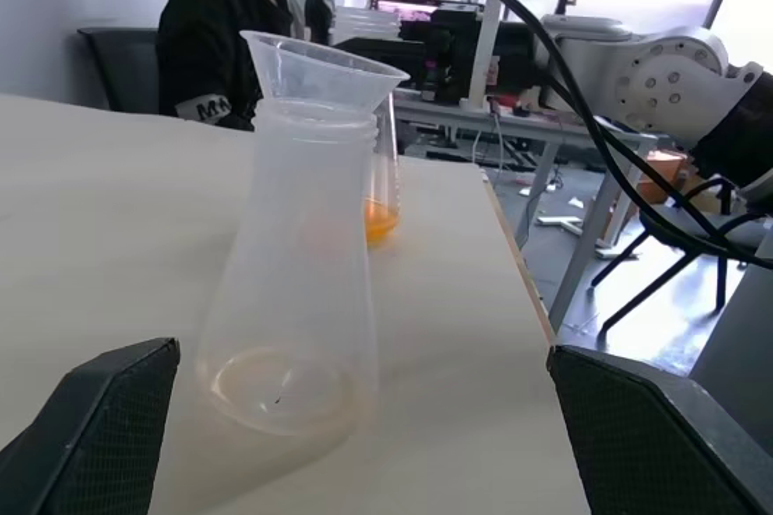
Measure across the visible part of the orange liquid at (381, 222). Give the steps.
True size: about 3.2 cm
Endpoints: (381, 203), (381, 242)
Size in pixels = 242 - 203 = 39 px
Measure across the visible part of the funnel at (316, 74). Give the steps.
True size: about 4.8 cm
Endpoints: (254, 63), (393, 89)
Size in pixels = sqrt((393 - 254)^2 + (89 - 63)^2) = 141 px
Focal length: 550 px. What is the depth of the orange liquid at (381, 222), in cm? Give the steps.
Distance from the camera = focal length * true size / size in pixels = 550 * 3.2 / 39 = 45.1 cm
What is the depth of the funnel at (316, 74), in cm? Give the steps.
Distance from the camera = focal length * true size / size in pixels = 550 * 4.8 / 141 = 18.7 cm
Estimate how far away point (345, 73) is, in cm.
18.0
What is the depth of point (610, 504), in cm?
8.1
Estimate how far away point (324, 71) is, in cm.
18.0
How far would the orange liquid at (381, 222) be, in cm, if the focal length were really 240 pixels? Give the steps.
Distance from the camera = focal length * true size / size in pixels = 240 * 3.2 / 39 = 19.7 cm
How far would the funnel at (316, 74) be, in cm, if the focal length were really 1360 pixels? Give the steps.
Distance from the camera = focal length * true size / size in pixels = 1360 * 4.8 / 141 = 46.3 cm
